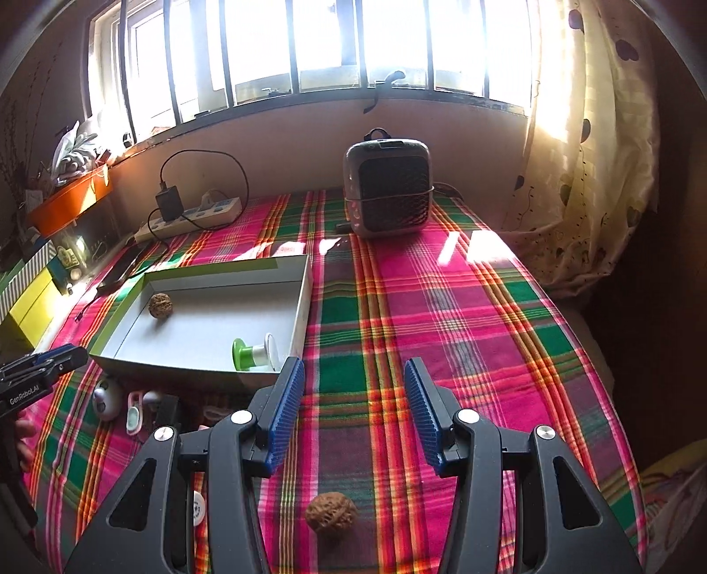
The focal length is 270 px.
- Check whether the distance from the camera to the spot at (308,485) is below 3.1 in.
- Nope.
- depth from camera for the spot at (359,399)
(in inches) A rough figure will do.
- About 8 in.
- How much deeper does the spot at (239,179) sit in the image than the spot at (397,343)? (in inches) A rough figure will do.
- The spot at (239,179) is farther by 12 in.
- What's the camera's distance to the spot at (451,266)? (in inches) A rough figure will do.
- About 12 in.
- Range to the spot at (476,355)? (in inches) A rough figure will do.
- 8 in from the camera.
